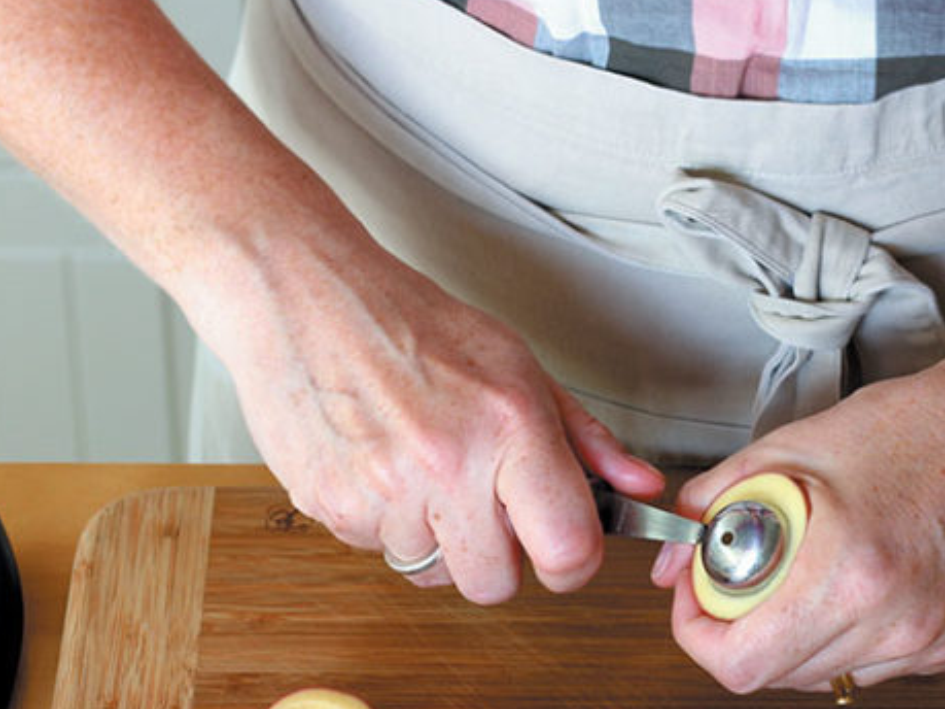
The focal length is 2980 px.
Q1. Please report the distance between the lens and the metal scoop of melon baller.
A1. 94.9 cm.

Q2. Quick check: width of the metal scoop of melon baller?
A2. 2.3 cm.

